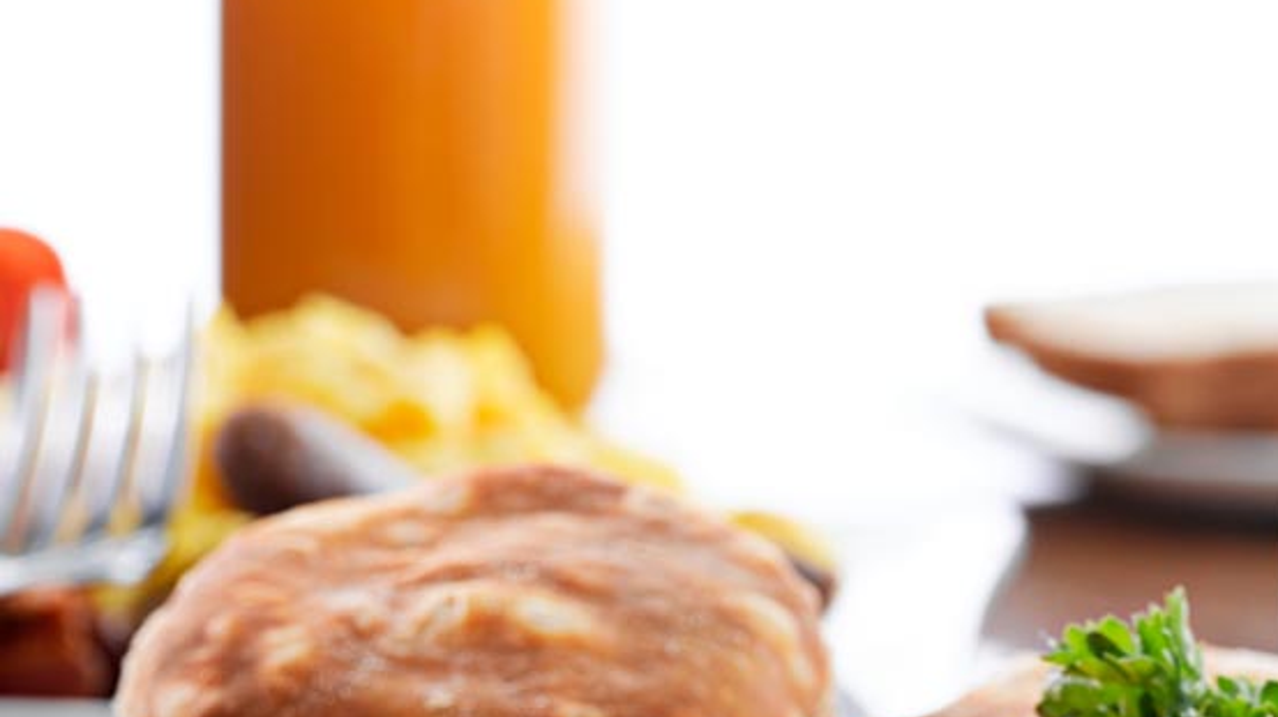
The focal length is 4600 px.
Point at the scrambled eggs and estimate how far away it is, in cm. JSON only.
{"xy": [404, 390], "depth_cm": 82.2}
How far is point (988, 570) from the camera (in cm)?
79.9
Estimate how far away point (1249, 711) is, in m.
0.464
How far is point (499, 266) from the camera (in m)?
1.024
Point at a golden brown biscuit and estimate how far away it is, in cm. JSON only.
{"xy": [478, 683], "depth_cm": 52.2}
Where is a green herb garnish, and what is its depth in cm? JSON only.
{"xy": [1173, 702], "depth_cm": 46.7}
